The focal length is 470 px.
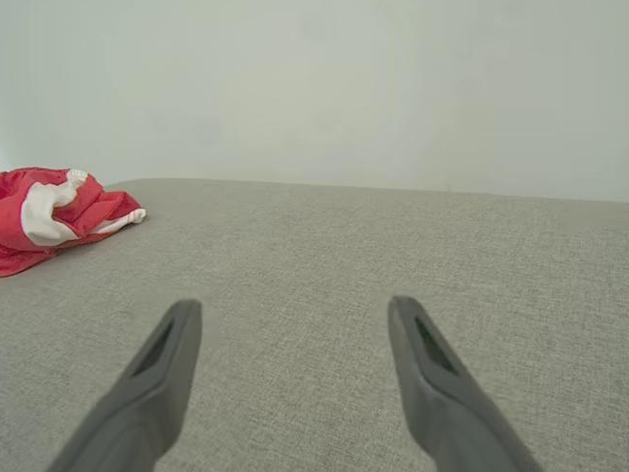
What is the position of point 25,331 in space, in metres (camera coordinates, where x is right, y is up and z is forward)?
(-0.202, -0.066, 0.317)

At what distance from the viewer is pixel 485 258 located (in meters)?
0.29

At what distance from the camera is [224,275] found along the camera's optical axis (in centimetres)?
32.4

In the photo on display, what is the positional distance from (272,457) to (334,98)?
0.52m

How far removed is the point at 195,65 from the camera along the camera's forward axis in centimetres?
71.3

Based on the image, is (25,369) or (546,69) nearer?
(25,369)

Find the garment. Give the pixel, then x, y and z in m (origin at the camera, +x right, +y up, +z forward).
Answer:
[32, 215], at (-0.226, 0.016, 0.374)

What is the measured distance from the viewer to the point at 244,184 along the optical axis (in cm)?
52.1

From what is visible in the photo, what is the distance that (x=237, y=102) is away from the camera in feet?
2.32

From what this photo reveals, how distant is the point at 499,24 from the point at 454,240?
11.97 inches

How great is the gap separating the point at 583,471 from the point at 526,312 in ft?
0.30

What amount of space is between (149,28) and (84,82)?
0.20 meters

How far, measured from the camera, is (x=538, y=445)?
17.0 centimetres

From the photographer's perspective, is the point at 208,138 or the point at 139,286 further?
the point at 208,138

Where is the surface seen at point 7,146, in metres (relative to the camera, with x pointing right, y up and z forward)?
(-0.680, 0.199, 1.051)

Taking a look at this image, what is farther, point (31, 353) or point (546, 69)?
point (546, 69)

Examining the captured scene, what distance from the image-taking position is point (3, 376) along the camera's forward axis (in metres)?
0.28

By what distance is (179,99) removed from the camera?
756 mm
